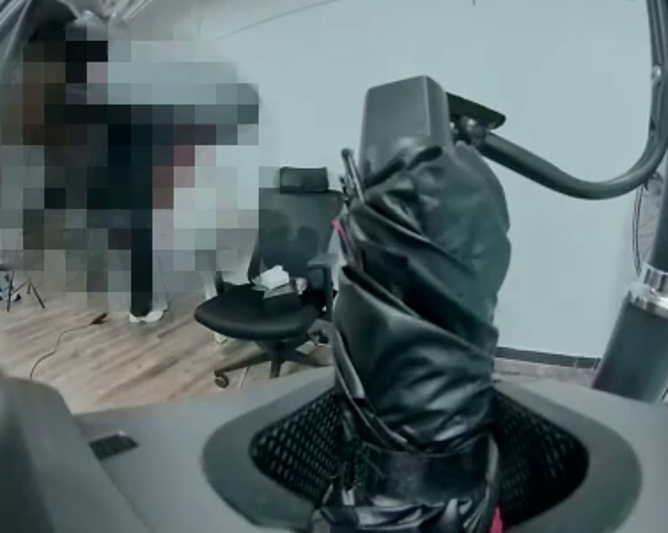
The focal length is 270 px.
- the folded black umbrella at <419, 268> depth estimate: 7.3cm
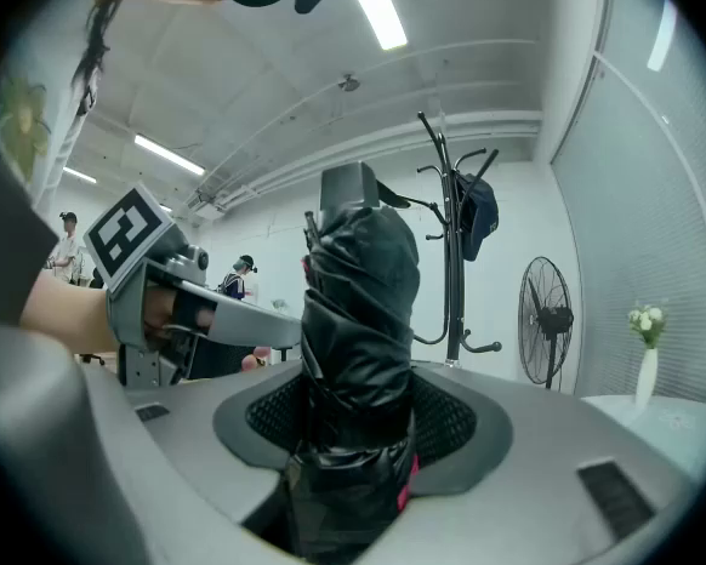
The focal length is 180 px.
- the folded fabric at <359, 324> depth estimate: 8.0cm
